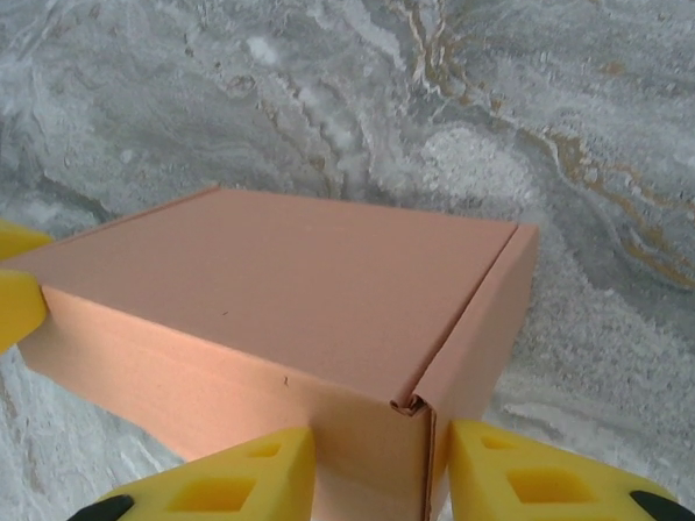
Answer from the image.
In the image seen by the wrist camera, must the arm shift upward or downward to aim at the paper box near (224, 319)? -> Up.
How far must the end effector move forward until its tips are level with the paper box, in centimeters? No need to be exact. -> Approx. 2 cm.
Sideways, where's the paper box compared to the fingertips, in centimeters? No need to be exact. -> 4 cm to the left.
